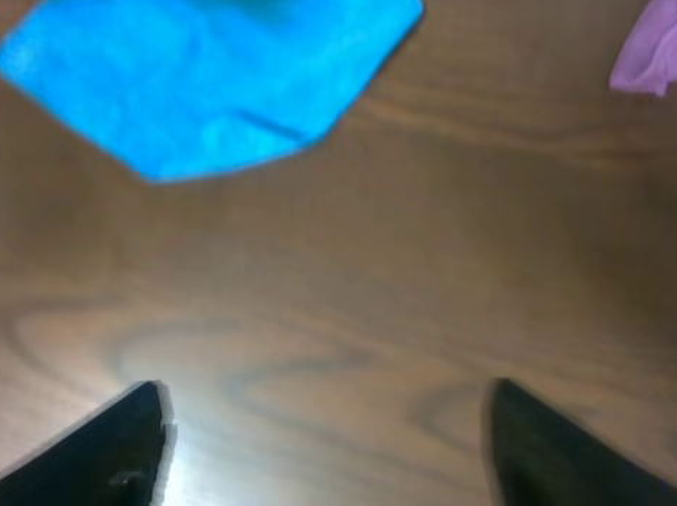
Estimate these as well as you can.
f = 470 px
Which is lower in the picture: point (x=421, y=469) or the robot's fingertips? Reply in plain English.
In the picture, point (x=421, y=469) appears lower than the robot's fingertips.
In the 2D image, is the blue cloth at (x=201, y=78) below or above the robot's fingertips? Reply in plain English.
In the 2D image, the blue cloth at (x=201, y=78) is above the robot's fingertips.
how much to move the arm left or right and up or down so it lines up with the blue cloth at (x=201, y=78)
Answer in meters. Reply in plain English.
Needs 0.105m left and 0.035m up to point at the blue cloth at (x=201, y=78).
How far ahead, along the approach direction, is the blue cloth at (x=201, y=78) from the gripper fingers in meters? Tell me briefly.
Roughly 0.351m.
